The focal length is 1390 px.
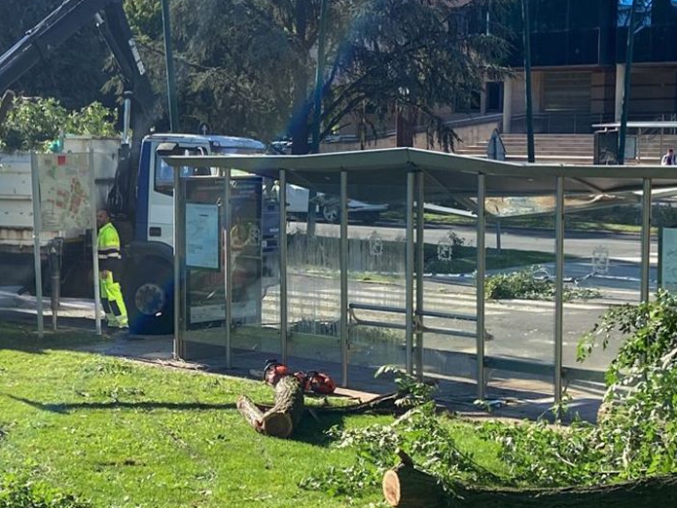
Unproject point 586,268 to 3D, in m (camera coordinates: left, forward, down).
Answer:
(-2.64, 14.78, 0.15)

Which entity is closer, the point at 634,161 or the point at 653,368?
the point at 653,368

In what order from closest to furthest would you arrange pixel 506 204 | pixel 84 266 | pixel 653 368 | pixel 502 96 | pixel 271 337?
pixel 653 368, pixel 506 204, pixel 271 337, pixel 84 266, pixel 502 96

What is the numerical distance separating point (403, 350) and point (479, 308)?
5.23ft

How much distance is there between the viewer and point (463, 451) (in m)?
11.1

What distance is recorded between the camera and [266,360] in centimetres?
1753

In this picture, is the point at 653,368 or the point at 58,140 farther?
the point at 58,140

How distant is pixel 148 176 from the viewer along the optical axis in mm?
21037

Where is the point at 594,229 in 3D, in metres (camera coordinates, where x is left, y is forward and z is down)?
(-2.67, 14.45, -0.26)

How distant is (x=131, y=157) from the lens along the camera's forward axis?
72.3 ft

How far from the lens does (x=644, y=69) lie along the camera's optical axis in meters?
65.5

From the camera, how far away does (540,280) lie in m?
15.1

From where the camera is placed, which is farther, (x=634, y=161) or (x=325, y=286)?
(x=634, y=161)

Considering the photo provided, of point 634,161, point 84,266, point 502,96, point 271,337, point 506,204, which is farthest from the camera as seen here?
point 502,96

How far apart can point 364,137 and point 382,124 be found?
796 mm

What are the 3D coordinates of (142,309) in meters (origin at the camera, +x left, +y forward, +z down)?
(2.82, 20.26, 0.82)

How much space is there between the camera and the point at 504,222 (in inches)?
581

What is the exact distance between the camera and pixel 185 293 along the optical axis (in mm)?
18009

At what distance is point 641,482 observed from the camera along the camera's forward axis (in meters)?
8.70

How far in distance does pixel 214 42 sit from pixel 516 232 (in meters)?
29.0

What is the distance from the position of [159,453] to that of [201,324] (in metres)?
6.09

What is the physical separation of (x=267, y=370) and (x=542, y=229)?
136 inches

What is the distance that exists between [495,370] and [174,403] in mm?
3447
